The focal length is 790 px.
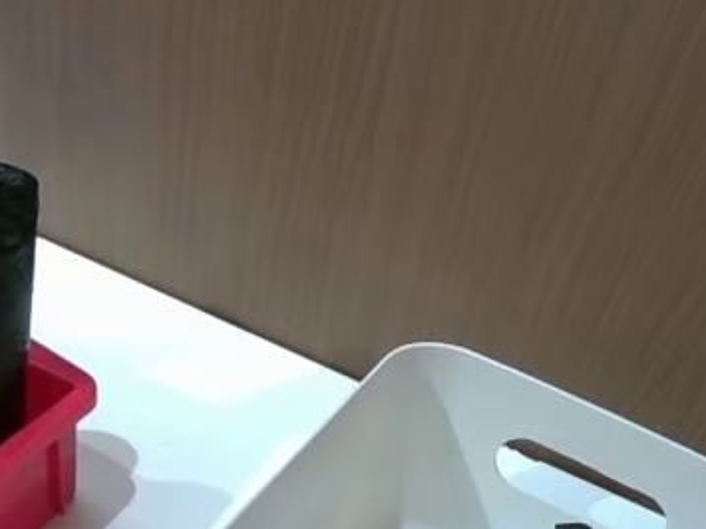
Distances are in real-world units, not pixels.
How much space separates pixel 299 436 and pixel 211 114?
0.639 ft

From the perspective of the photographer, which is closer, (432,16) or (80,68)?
(432,16)

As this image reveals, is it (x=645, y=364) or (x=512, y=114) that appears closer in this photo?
(x=512, y=114)

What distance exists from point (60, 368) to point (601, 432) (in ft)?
0.801

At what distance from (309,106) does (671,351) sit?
234 mm

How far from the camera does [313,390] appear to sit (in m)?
0.486

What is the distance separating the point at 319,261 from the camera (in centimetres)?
47.8

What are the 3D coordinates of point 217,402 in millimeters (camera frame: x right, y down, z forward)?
(-80, 82, 463)

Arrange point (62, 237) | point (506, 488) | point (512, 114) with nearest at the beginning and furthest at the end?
point (506, 488), point (512, 114), point (62, 237)

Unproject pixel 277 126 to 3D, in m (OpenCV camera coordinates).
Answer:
(-0.042, -0.077, 0.450)

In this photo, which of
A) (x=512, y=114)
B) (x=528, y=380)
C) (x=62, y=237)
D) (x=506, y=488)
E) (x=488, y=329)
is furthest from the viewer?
(x=62, y=237)

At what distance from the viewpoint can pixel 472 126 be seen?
40.0cm

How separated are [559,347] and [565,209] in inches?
3.22

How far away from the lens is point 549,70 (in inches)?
14.66

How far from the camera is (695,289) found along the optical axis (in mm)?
385

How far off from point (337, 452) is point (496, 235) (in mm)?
162

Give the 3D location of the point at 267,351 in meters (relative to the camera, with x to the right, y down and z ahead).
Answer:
(-0.055, 0.057, 0.511)

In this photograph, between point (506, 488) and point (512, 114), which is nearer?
point (506, 488)

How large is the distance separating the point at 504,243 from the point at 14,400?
0.251 meters

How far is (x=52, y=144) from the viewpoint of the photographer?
0.531 metres

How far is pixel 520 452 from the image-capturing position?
0.467 meters

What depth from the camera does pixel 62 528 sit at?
0.370 m

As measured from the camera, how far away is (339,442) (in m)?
0.313
